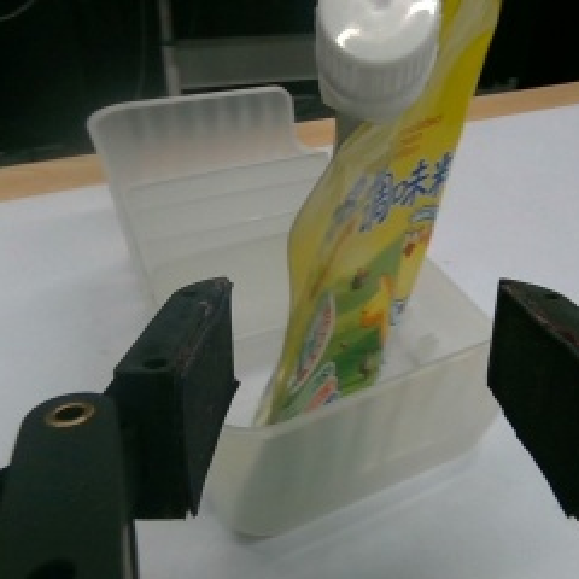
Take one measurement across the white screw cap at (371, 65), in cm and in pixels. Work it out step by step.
Actual size ≈ 1.9 cm
Edge pixels: (317, 65), (433, 65)
Apparent size = 433 - 317 = 116 px
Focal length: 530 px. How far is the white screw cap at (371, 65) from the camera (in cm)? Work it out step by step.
Depth = focal length × actual size / apparent size = 530 × 1.9 / 116 = 8.7 cm
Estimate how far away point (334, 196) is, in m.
0.111
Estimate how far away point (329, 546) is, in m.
0.210
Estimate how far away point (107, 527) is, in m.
0.051
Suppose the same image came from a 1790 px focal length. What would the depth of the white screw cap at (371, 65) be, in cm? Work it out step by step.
Depth = focal length × actual size / apparent size = 1790 × 1.9 / 116 = 29.3 cm
